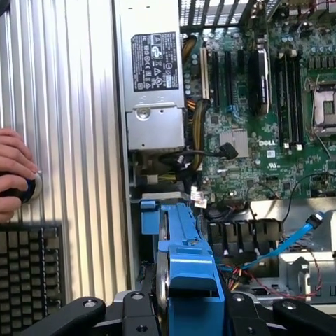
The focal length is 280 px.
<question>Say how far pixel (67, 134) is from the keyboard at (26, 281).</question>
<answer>25.8 cm</answer>
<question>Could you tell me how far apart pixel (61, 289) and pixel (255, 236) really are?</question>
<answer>33.4 cm</answer>
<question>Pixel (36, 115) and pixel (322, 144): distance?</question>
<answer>47.7 cm</answer>
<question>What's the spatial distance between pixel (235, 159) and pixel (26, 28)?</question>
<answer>43.5 cm</answer>
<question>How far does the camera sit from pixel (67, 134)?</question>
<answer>48.3 cm</answer>
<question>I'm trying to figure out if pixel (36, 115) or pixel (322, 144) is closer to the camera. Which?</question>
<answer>pixel (322, 144)</answer>
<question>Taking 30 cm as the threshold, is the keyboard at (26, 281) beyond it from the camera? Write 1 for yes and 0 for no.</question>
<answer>1</answer>
